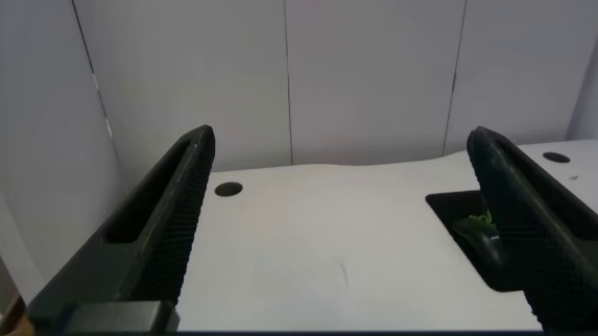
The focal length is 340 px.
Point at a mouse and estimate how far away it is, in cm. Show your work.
Location: (478, 232)
Edge pixels: (466, 218), (506, 267)
Size in pixels = sqrt((506 - 466)^2 + (267 - 218)^2) = 63 px
Physical size ≈ 10.6 cm
Depth = focal length * physical size / size in pixels = 340 * 10.6 / 63 = 57.2 cm
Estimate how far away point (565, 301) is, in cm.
7.6
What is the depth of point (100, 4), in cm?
63.7
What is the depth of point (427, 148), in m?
0.890
